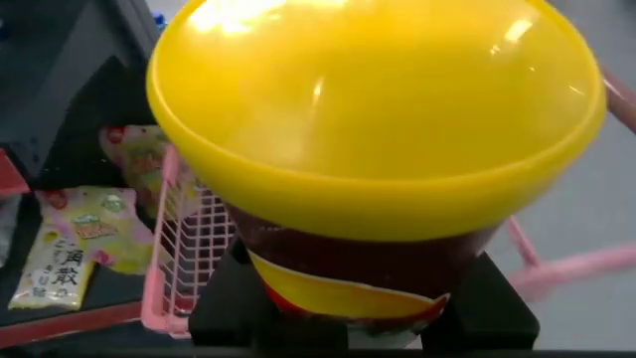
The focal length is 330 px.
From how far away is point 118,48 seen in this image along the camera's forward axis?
481 millimetres

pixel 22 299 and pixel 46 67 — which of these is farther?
pixel 22 299

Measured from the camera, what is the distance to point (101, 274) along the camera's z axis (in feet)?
2.129

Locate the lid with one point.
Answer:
(378, 109)

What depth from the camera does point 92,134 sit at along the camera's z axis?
2.140ft

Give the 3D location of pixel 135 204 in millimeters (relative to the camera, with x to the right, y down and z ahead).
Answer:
(-295, 38, 531)

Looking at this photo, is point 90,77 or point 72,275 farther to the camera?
point 72,275

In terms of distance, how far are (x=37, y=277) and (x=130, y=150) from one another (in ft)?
0.984

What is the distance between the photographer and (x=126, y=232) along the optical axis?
1.828 ft

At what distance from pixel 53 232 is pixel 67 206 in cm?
19.6

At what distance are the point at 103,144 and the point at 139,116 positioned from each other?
0.300 feet

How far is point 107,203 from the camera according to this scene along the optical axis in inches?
20.99

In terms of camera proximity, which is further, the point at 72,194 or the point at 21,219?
the point at 21,219

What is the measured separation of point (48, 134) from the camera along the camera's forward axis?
0.319m

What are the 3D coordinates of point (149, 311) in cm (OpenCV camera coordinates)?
(-20.0, 15.7, 39.2)

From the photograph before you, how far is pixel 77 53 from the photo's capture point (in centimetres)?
38.6

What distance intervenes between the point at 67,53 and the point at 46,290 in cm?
48.7

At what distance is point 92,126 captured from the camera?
2.107ft
